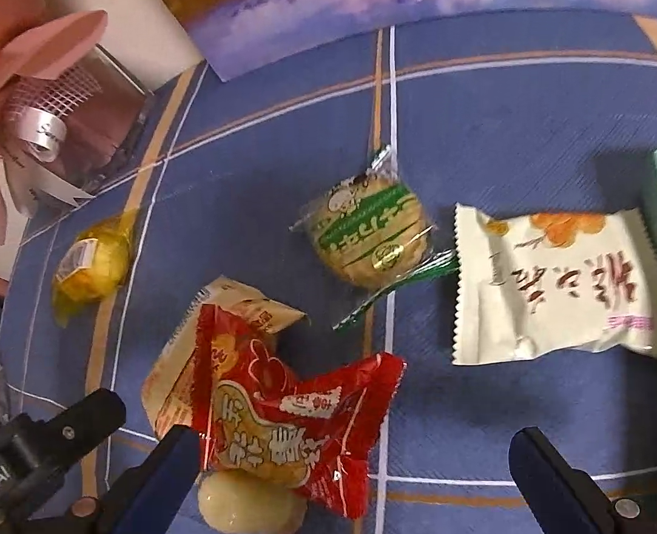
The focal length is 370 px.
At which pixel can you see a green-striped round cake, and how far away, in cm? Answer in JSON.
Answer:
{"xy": [376, 235], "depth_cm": 15.1}

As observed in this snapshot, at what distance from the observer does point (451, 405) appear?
133mm

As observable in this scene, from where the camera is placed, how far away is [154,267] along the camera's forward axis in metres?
0.25

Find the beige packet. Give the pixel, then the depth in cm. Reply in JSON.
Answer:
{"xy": [175, 373], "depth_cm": 14.5}

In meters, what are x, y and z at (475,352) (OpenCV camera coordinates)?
(0.054, 0.030, 0.125)

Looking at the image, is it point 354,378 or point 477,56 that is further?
point 477,56

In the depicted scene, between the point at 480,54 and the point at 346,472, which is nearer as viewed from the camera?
the point at 346,472

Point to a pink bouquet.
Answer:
(0,91)

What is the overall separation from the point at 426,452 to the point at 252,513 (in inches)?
2.94

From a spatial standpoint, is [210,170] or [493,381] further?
[210,170]

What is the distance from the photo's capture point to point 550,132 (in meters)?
0.16

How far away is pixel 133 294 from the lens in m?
0.25

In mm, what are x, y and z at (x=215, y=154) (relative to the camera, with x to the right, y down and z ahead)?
(-85, -87, 265)

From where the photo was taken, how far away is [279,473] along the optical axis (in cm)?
10.9

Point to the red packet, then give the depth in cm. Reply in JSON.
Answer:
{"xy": [284, 431], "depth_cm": 11.0}

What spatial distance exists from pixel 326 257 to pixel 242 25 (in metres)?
0.23

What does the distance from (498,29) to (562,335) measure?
21.2 centimetres

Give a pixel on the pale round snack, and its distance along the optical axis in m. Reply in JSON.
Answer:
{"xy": [251, 510], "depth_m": 0.123}

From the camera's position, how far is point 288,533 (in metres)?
0.14

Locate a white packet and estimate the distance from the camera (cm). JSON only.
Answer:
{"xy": [557, 287], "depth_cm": 11.5}

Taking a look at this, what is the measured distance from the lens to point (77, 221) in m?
0.36

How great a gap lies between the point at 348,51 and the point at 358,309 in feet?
0.68

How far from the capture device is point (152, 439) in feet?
0.64
